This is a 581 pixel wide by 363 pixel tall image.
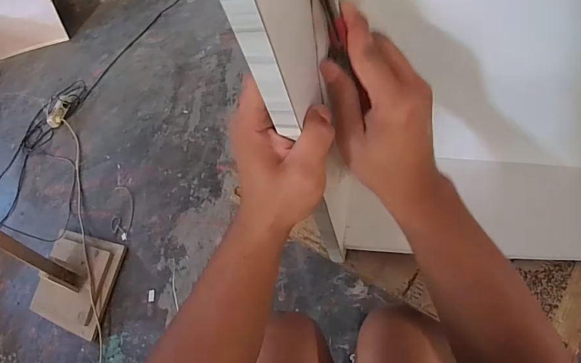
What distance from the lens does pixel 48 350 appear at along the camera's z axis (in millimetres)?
1057

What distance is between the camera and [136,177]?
1.290 meters

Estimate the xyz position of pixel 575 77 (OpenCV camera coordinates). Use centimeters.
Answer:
(32.1, -11.5, 35.2)

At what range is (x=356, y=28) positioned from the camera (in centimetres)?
27.0

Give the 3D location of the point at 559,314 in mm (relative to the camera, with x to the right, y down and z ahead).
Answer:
(362, 177, 423)

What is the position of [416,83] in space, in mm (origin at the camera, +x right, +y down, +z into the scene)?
(94, -72, 281)

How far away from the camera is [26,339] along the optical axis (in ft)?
3.616

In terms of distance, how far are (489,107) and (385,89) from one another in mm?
236

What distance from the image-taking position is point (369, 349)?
0.524 m

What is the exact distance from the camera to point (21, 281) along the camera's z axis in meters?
1.257

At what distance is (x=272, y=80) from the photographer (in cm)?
22.7

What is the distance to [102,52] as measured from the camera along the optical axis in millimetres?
1771

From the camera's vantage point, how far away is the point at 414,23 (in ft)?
1.170
